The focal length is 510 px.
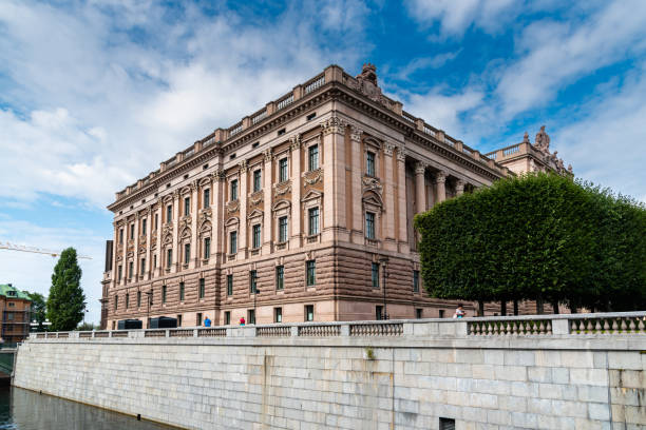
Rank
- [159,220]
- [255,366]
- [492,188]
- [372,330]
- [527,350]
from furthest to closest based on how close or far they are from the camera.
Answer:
[159,220] → [492,188] → [255,366] → [372,330] → [527,350]

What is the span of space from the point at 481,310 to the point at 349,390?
13987 mm

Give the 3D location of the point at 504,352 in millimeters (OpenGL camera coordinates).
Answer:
(5659, -4306, -15875)

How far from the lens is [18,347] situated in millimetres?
56656

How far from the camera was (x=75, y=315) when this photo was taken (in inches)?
2926

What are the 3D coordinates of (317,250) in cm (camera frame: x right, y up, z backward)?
(-42, -253, -3634)

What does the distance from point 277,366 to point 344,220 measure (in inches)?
587

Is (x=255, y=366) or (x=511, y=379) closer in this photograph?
(x=511, y=379)

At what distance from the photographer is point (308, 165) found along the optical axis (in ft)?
128

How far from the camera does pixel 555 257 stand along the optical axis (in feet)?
84.4

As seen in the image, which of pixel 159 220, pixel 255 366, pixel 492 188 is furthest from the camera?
pixel 159 220

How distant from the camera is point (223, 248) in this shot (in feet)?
153

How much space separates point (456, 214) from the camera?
30344mm

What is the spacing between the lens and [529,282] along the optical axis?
2628 centimetres

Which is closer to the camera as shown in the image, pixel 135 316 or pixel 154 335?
pixel 154 335

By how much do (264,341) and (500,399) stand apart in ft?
38.4

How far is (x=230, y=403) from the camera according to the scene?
25.1m

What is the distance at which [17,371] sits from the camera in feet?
180

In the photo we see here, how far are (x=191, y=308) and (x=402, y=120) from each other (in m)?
26.3

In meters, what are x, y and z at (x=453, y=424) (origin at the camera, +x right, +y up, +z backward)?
(4.34, -6.98, -16.91)

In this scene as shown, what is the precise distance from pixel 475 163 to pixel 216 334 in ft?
114

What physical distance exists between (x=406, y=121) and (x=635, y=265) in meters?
19.8

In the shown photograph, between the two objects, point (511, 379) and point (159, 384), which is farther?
point (159, 384)
